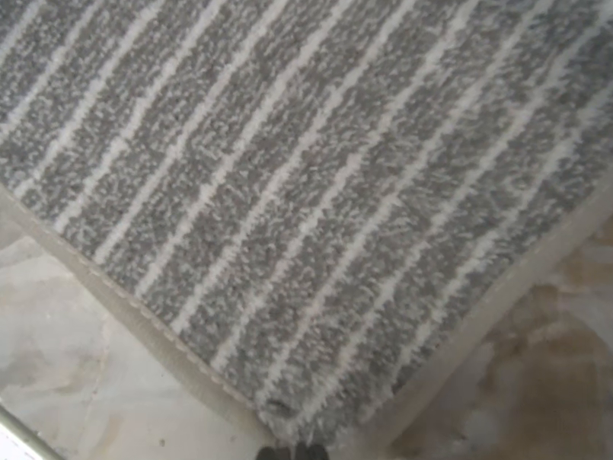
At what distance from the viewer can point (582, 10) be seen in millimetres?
114

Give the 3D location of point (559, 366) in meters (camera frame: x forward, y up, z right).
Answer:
(0.130, -0.030, 0.061)

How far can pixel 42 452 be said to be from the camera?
14.1cm

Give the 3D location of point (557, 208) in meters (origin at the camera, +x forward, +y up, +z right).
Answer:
(0.124, 0.005, 0.060)

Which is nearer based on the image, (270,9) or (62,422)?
(270,9)

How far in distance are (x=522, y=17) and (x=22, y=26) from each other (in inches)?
4.74

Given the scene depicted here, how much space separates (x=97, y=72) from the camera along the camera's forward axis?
122mm

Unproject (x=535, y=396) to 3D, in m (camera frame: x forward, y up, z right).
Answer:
(0.131, -0.037, 0.056)

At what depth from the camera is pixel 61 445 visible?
0.14 meters

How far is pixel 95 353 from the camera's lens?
5.35 inches

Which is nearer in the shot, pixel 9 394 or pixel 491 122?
pixel 491 122

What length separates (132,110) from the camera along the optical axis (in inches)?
4.81

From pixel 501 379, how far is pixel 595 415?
24 millimetres

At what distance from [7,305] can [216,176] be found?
2.61 inches

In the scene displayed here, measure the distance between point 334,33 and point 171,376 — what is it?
0.294 feet

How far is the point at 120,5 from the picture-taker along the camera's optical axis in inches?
4.67

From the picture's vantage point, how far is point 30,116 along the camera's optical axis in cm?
12.5

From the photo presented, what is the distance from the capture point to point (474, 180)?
0.12 meters

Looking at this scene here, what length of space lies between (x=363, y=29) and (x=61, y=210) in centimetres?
8.6
